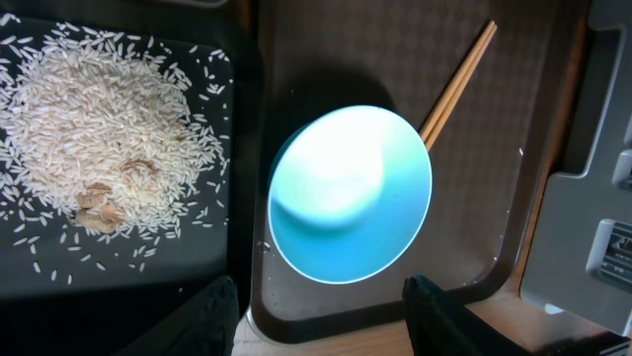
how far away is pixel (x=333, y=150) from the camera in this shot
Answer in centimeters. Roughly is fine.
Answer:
24 centimeters or so.
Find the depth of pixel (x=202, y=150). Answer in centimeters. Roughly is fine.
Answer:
The camera is 21 centimeters from pixel (x=202, y=150).
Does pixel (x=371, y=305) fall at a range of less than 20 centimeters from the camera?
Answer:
No.
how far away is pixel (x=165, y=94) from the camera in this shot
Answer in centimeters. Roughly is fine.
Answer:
19 centimeters.
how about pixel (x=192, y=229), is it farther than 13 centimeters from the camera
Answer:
Yes.
